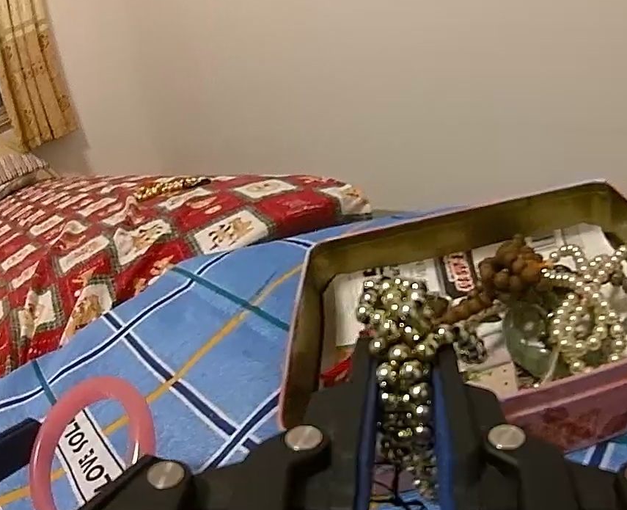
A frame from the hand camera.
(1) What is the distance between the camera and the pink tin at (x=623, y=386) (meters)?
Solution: Around 0.13 m
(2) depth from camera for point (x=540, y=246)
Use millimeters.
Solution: Around 266 mm
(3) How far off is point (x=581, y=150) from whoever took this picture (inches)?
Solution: Around 42 in
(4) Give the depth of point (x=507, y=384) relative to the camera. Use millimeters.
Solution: Around 198 mm
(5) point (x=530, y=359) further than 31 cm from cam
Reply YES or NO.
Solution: NO
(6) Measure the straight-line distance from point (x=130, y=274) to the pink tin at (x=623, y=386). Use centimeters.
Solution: Around 43 cm
